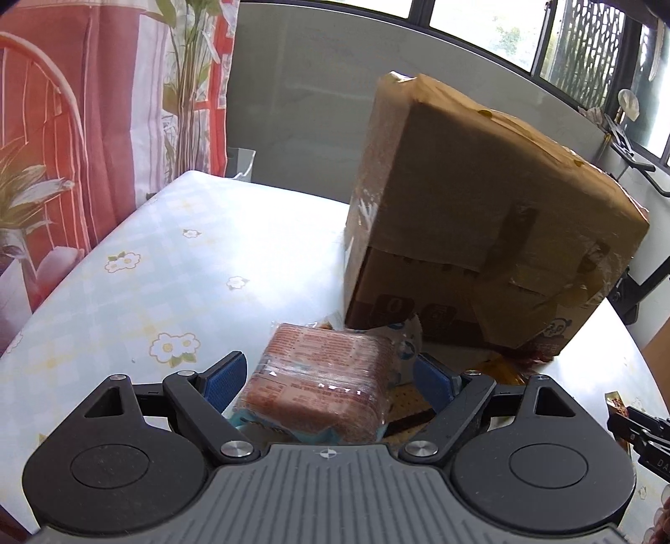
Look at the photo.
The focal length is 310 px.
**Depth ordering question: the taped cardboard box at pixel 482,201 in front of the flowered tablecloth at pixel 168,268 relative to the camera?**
yep

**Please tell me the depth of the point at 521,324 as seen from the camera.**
approximately 24.0 cm

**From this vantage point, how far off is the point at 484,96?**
approximately 121.2 cm

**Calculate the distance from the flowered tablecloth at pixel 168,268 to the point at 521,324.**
approximately 36.1 cm

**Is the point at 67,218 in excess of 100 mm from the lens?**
yep

